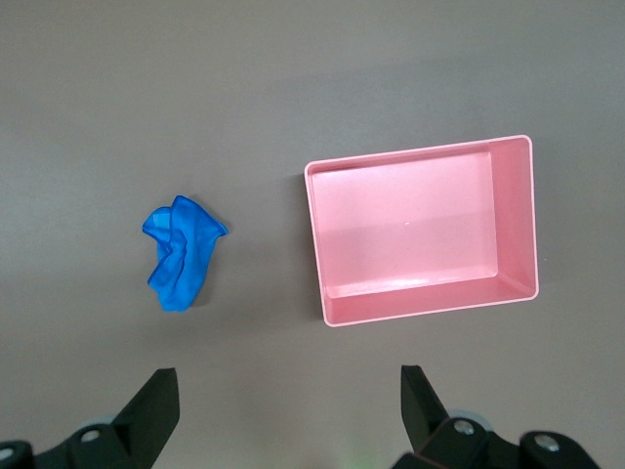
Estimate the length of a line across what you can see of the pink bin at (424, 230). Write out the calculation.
Physical span ~ 33.3 cm
Edge pixels: (314, 245), (533, 217)
Span in pixels = sqrt((533 - 314)**2 + (245 - 217)**2) = 221 px
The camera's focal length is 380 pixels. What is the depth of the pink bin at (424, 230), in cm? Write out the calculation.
Depth = focal length * physical span / span in pixels = 380 * 33.3 / 221 = 57.3 cm
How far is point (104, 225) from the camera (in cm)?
62.6
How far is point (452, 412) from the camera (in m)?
0.684
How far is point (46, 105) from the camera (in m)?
0.595
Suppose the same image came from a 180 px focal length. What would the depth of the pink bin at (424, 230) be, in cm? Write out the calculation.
Depth = focal length * physical span / span in pixels = 180 * 33.3 / 221 = 27.1 cm
